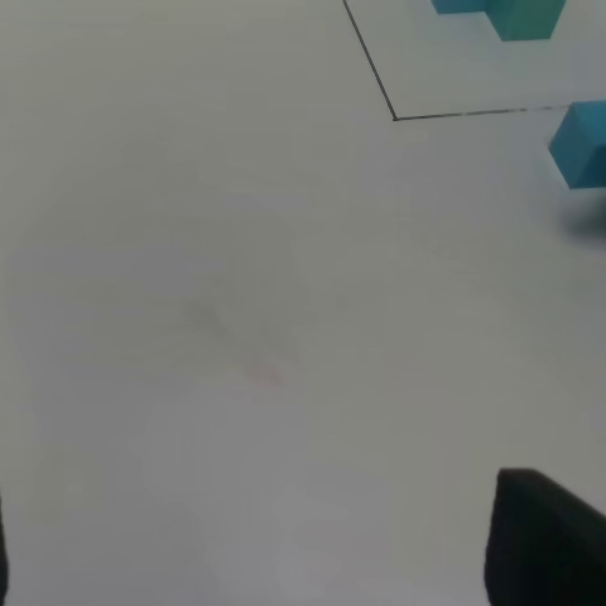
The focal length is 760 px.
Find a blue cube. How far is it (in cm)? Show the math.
Position in the image: (592, 142)
Edge pixels: (589, 101), (589, 187)
Apparent size = 187 - 101 = 86 px
Actual size: about 5.5 cm
Depth = focal length * actual size / apparent size = 760 * 5.5 / 86 = 48.6 cm
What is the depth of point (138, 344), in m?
0.405
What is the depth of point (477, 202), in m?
0.494
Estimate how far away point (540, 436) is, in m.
0.397
